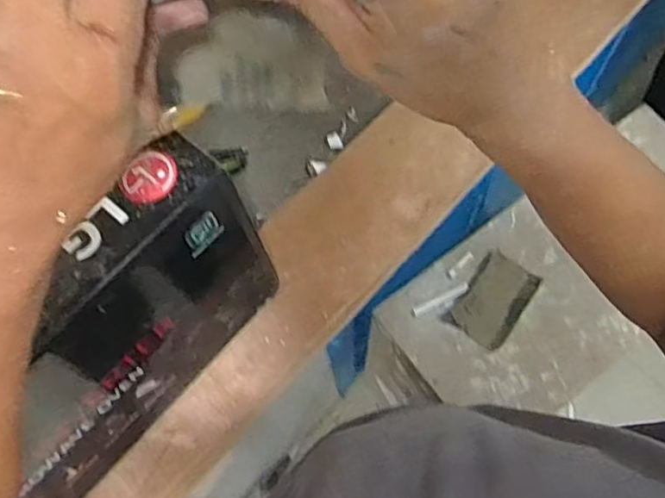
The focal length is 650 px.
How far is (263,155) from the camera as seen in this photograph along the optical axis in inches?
34.91

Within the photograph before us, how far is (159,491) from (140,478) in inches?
1.08

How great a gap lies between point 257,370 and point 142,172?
327 mm

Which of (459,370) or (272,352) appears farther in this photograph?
(459,370)

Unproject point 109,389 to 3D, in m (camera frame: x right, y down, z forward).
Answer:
(-0.211, 0.133, 0.628)

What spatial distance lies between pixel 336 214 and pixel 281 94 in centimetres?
45.2

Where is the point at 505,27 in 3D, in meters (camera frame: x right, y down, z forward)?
(0.074, -0.095, 0.274)

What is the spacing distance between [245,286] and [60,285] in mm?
232

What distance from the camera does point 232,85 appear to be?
15.37 inches

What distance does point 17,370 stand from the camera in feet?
1.003

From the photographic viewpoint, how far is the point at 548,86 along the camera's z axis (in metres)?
0.306

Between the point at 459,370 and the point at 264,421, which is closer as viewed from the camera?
the point at 459,370

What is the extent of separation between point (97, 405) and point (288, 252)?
29.6 centimetres

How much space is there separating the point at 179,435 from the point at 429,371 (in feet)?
1.242

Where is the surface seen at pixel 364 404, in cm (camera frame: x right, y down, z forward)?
(7.7, 37.5, 155.6)

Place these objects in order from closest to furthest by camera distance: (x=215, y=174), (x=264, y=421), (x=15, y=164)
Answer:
(x=15, y=164) → (x=215, y=174) → (x=264, y=421)

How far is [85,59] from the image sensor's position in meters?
0.224

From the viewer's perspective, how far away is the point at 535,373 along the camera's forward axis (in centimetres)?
94.0

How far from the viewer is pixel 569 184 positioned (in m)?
0.336

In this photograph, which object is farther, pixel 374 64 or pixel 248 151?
pixel 248 151

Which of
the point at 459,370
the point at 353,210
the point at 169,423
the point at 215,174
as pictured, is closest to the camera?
the point at 215,174

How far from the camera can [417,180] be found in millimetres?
857

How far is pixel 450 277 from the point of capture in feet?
3.288
